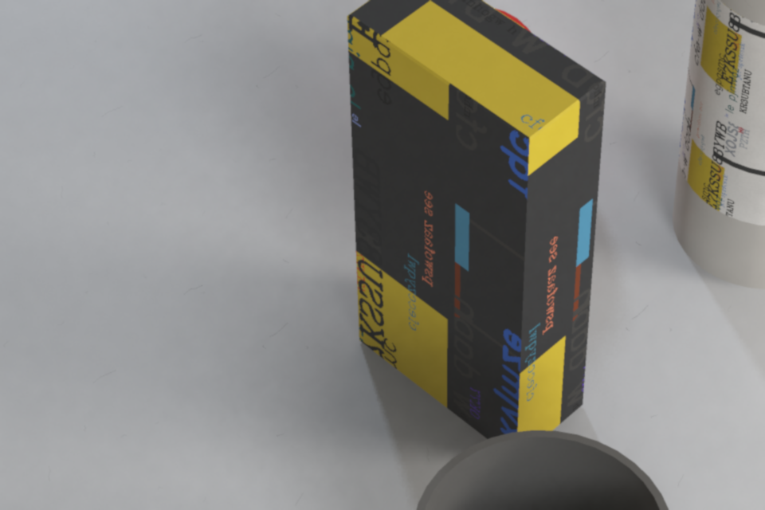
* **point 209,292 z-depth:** 1054 millimeters
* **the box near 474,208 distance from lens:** 906 millimeters
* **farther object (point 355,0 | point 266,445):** point 355,0
